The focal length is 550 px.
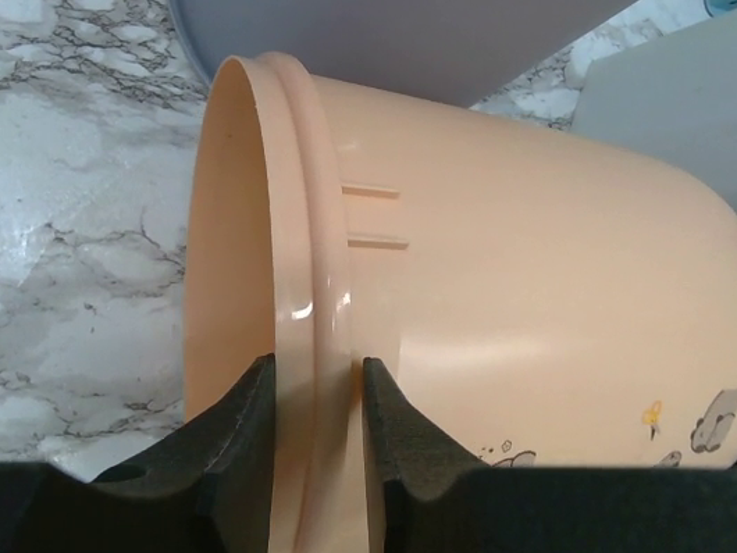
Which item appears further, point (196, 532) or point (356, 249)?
point (356, 249)

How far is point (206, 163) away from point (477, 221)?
154 mm

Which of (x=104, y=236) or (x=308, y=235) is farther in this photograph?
(x=104, y=236)

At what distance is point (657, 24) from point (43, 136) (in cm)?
56.4

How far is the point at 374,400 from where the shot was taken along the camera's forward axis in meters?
0.107

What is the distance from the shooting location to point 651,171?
0.823 feet

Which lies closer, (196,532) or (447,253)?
(196,532)

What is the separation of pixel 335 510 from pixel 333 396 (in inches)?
1.39

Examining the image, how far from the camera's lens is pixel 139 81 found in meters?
0.344

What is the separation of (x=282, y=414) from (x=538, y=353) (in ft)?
0.295

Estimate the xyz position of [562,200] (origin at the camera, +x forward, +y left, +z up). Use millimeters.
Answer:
(204, -71, 28)

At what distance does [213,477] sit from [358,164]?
4.59 inches

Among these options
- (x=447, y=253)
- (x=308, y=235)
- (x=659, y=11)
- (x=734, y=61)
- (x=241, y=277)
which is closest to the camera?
(x=308, y=235)

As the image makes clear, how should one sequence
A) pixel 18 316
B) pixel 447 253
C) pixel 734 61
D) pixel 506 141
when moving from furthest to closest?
pixel 734 61
pixel 18 316
pixel 506 141
pixel 447 253

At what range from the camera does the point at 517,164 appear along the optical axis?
0.202 m

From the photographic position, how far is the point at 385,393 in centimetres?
11.2

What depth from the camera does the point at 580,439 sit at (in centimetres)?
19.3

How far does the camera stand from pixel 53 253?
0.319 metres

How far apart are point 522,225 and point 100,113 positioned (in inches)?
10.81

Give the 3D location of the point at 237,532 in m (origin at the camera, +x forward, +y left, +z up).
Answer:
(0.078, 0.019, -0.038)

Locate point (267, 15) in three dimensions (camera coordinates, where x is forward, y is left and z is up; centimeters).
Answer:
(30.4, 5.6, 14.4)

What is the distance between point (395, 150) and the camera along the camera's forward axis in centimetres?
17.7

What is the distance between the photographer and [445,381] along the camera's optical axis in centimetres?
16.3
